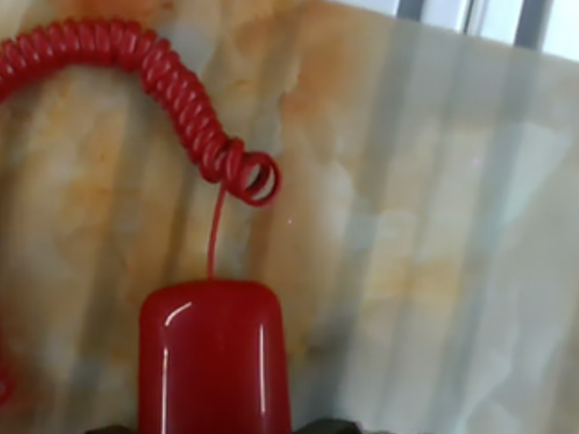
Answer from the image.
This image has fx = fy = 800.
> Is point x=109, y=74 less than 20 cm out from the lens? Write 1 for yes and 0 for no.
0
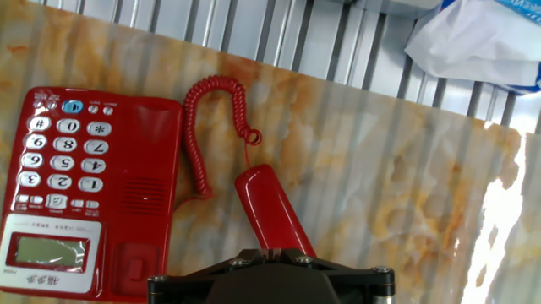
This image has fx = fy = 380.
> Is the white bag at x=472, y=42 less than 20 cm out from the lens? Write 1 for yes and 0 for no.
0
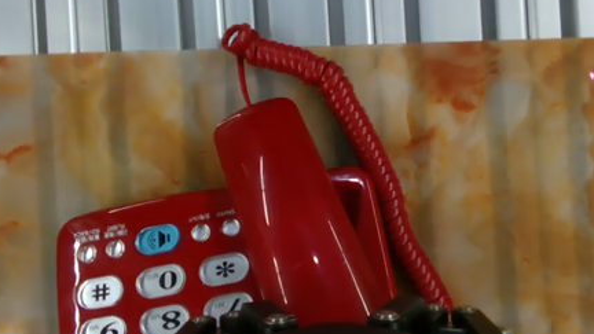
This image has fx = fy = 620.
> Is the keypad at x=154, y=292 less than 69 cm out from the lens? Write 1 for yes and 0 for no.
1
